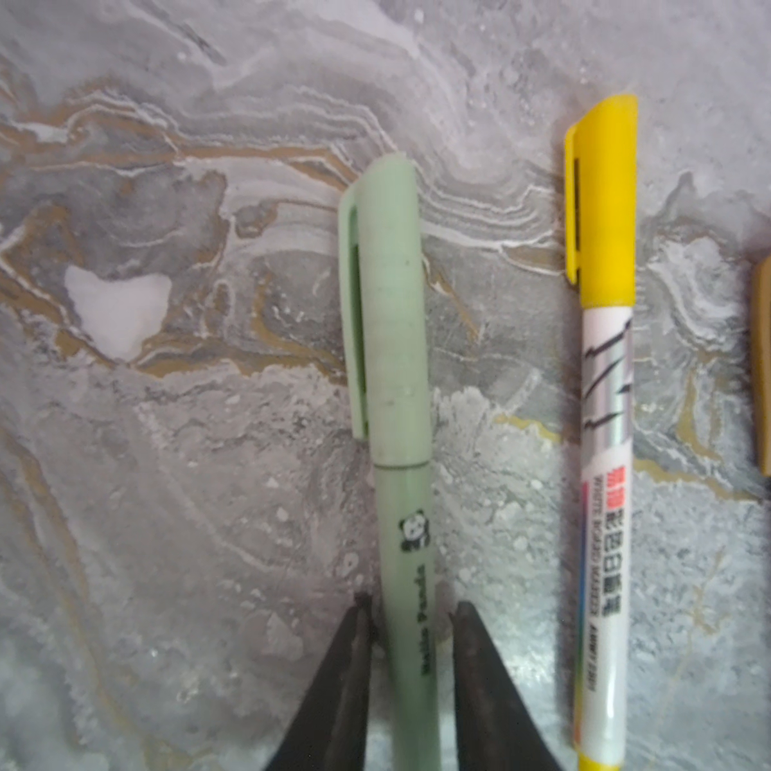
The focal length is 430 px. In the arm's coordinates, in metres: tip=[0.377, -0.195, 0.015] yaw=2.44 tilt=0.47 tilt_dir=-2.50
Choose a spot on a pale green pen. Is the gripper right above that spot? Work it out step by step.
Pale green pen: pixel (380, 220)
Spot straight below the gripper: (409, 628)
Error right in the image ~ -0.006 m
Error up in the image ~ 0.080 m
Image right, in the arm's axes = (cos(yaw), sin(yaw)) = (cos(2.44), sin(2.44)) = (-0.764, 0.645)
Image up, in the arm's axes = (-sin(yaw), cos(yaw)) = (-0.645, -0.764)
Move = error right * image right + error up * image up = -0.006 * (-0.764, 0.645) + 0.080 * (-0.645, -0.764) = (-0.047, -0.065) m
Goal = tip + move = (0.377, -0.195) + (-0.047, -0.065) = (0.330, -0.260) m
Distance to move = sqrt((-0.047)**2 + (-0.065)**2) = 0.080 m
Lined up (within 0.02 m)? 0.080 >= 0.02, so no
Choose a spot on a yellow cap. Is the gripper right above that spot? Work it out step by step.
Yellow cap: pixel (599, 146)
Spot straight below the gripper: (409, 628)
Error right in the image ~ 0.041 m
Error up in the image ~ 0.097 m
Image right, in the arm's axes = (cos(yaw), sin(yaw)) = (cos(2.44), sin(2.44)) = (-0.764, 0.645)
Image up, in the arm's axes = (-sin(yaw), cos(yaw)) = (-0.645, -0.764)
Move = error right * image right + error up * image up = 0.041 * (-0.764, 0.645) + 0.097 * (-0.645, -0.764) = (-0.094, -0.048) m
Goal = tip + move = (0.377, -0.195) + (-0.094, -0.048) = (0.283, -0.243) m
Distance to move = sqrt((-0.094)**2 + (-0.048)**2) = 0.106 m
Lined up (within 0.02 m)? 0.106 >= 0.02, so no
